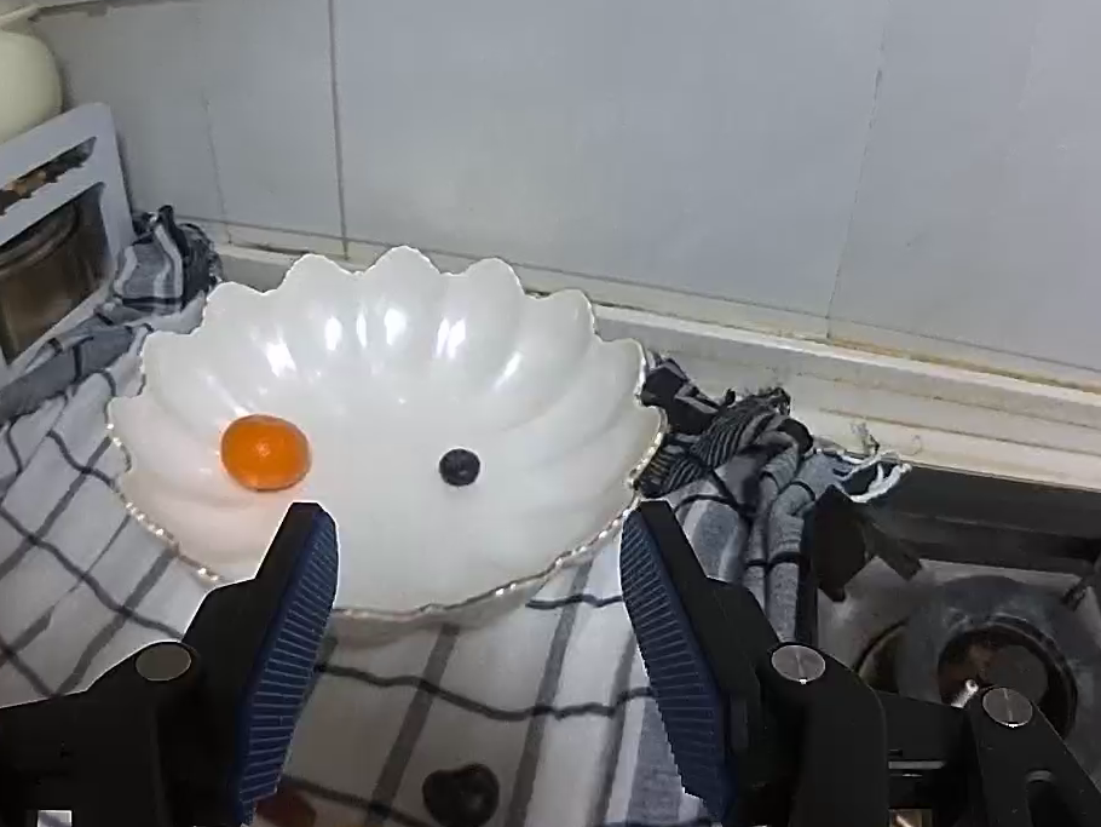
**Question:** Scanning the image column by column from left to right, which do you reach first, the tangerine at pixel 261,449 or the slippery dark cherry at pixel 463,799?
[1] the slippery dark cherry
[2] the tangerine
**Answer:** 2

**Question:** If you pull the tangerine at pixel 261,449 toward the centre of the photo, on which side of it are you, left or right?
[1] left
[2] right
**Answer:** 2

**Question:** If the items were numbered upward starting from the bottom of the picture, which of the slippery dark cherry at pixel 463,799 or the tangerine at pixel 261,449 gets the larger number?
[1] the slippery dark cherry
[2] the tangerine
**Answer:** 2

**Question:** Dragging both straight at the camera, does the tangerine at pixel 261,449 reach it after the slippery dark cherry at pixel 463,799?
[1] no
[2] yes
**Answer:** 2

